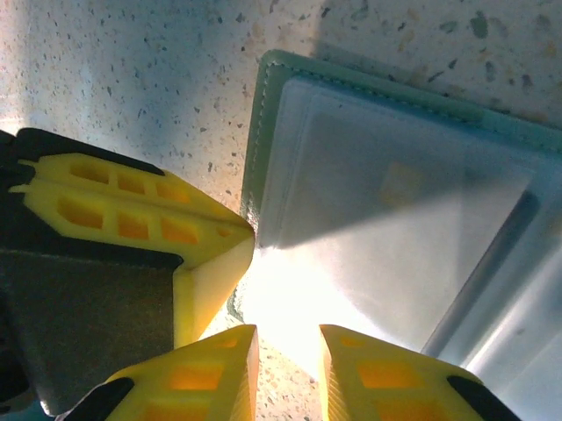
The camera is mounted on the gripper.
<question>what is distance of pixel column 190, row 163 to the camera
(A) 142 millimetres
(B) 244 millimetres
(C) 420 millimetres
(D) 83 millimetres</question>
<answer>(A)</answer>
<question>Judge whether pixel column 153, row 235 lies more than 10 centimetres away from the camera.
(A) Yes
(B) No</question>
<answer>(B)</answer>
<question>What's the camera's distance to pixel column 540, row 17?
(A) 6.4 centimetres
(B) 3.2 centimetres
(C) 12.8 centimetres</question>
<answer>(A)</answer>
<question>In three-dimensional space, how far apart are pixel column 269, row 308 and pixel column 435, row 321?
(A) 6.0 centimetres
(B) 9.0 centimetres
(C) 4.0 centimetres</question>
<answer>(A)</answer>
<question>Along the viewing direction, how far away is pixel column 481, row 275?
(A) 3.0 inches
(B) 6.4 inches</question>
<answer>(A)</answer>
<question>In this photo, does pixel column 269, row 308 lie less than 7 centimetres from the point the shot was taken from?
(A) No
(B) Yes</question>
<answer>(A)</answer>
